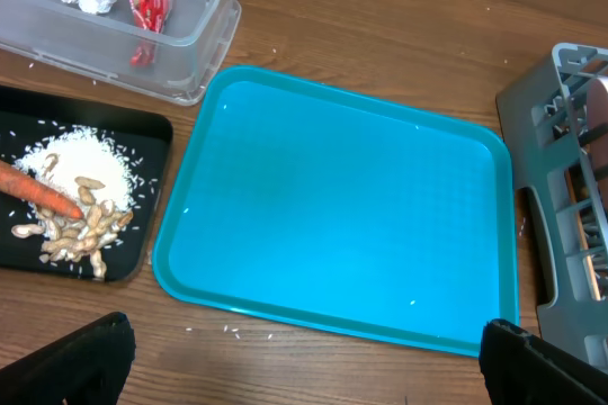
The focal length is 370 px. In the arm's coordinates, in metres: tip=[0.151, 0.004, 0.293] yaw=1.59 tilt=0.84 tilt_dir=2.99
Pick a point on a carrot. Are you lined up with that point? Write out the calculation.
Carrot: at (25, 188)
Going straight down, the gripper lands at: (250, 342)
Gap right in the image ≈ -0.230 m
Gap up in the image ≈ 0.136 m
Image right, in the arm's axes = (cos(yaw), sin(yaw)) = (cos(1.59), sin(1.59)) = (-0.019, 1.000)
Image up, in the arm's axes = (-sin(yaw), cos(yaw)) = (-1.000, -0.019)
Move = gap right × image right + gap up × image up = -0.230 × (-0.019, 1.000) + 0.136 × (-1.000, -0.019) = (-0.132, -0.233) m
New position = tip + move = (0.151, 0.004) + (-0.132, -0.233) = (0.019, -0.229) m
Length of the move = √((-0.132)² + (-0.233)²) = 0.268 m
Lined up (within 0.02 m)? 0.268 ≥ 0.02, so no
